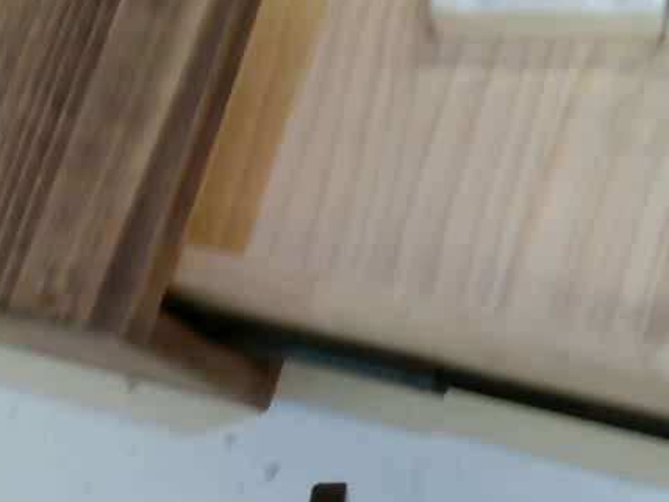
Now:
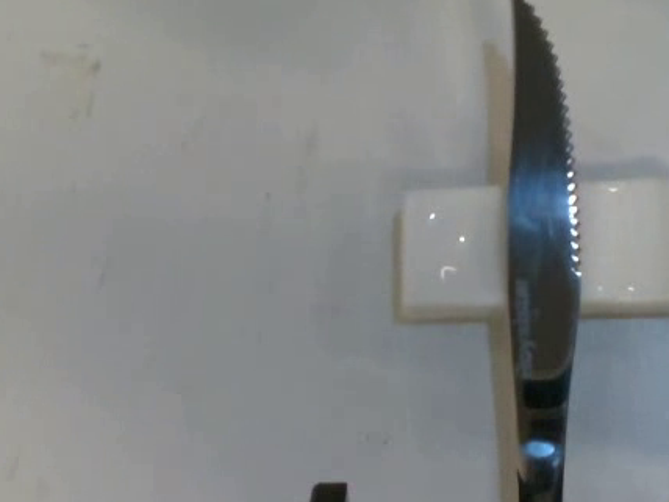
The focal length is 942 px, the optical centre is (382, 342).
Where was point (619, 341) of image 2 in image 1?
out of view
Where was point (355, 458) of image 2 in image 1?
out of view
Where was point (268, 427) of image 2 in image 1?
out of view
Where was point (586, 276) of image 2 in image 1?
out of view
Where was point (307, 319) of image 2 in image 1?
out of view
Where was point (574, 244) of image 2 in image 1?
out of view
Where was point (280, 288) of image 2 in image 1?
out of view
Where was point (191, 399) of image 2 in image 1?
out of view
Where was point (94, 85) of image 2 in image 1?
out of view
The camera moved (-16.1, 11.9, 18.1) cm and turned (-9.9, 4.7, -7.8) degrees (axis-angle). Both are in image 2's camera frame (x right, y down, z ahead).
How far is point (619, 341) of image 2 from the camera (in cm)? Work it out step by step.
Same point in image 1: out of view, so can't triangulate
Depth ~ 24.1 cm
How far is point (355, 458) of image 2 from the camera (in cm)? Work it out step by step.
Same point in image 1: out of view, so can't triangulate
Depth ~ 24.7 cm
